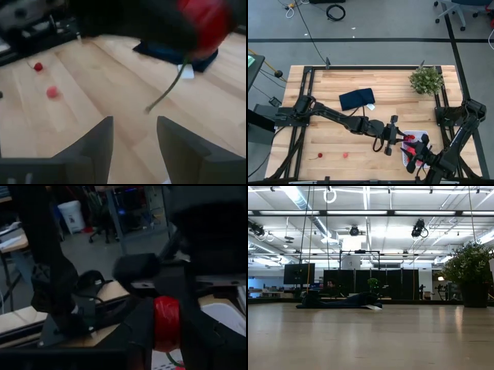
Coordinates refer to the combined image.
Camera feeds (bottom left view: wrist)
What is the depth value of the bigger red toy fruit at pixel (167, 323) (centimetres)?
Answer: 9.0
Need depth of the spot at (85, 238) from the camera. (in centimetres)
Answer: 375.5
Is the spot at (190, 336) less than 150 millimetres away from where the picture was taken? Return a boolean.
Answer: True
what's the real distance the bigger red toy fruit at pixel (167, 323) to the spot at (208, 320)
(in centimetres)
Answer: 2.1
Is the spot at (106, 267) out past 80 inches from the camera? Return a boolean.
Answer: True
